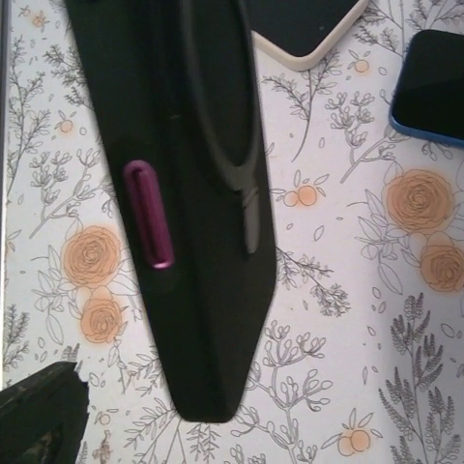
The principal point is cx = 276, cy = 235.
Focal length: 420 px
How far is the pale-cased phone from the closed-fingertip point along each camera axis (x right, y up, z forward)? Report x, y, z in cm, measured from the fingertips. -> (1.6, 16.7, 17.1)
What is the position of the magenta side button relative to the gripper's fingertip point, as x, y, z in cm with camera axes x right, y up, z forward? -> (-2.3, 3.8, -2.7)
